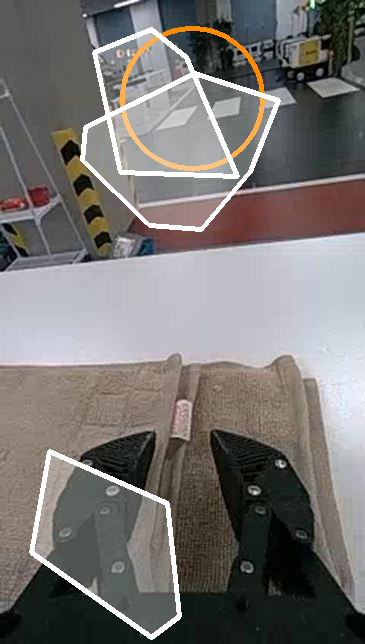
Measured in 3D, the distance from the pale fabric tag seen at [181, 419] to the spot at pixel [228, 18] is 15.445 meters.
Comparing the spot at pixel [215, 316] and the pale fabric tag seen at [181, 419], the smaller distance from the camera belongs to the pale fabric tag seen at [181, 419].
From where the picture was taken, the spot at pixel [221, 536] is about 0.171 meters away.
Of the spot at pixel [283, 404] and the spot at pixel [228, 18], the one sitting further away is the spot at pixel [228, 18].
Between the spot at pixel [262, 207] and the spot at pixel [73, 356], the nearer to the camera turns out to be the spot at pixel [73, 356].
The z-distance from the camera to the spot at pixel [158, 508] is 0.183 meters.
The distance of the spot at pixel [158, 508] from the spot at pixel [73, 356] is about 0.190 meters.
